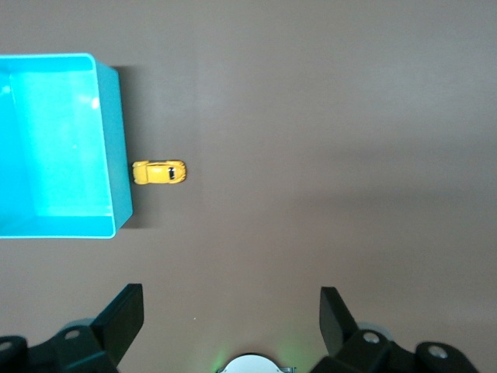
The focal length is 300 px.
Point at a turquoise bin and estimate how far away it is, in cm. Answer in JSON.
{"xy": [116, 155], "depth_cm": 57.1}
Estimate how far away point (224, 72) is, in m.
0.58
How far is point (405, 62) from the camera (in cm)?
55.9
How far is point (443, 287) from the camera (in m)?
0.67
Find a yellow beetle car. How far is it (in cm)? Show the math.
Location: (159, 172)
Endpoints: (132, 173), (185, 171)
Span in the image = sqrt((185 - 132)^2 + (173 - 171)^2) = 53 px
Actual span ≈ 10.9 cm
Distance = focal length * actual span / span in the image = 300 * 10.9 / 53 = 61.7 cm
